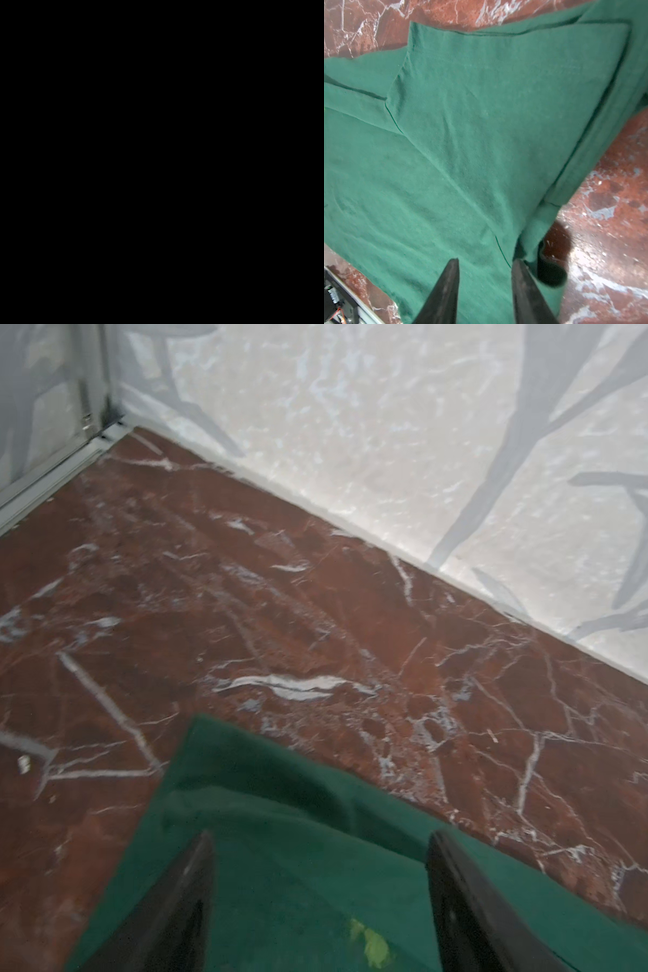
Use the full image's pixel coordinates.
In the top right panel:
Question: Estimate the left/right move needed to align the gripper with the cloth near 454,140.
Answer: 2.5 centimeters left

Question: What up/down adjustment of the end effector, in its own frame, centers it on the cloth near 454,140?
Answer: 2.7 centimeters up

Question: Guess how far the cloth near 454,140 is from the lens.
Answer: 17.2 centimeters

